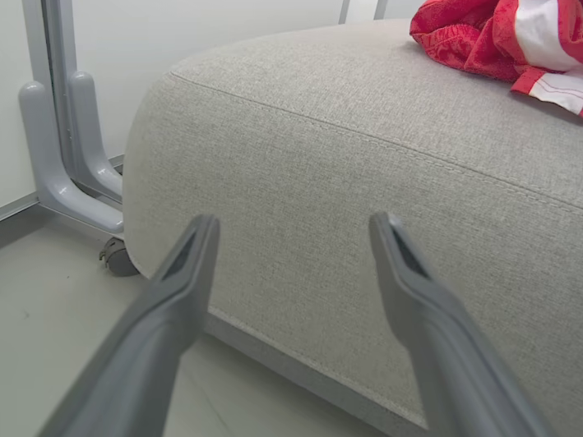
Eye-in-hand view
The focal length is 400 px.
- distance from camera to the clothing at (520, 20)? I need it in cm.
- 30.3 centimeters
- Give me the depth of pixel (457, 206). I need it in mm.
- 263 millimeters
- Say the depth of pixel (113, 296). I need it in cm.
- 57.0 centimeters
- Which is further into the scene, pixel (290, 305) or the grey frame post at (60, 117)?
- the grey frame post at (60, 117)
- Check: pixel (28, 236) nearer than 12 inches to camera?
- nope
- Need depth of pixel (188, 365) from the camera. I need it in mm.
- 498 millimeters
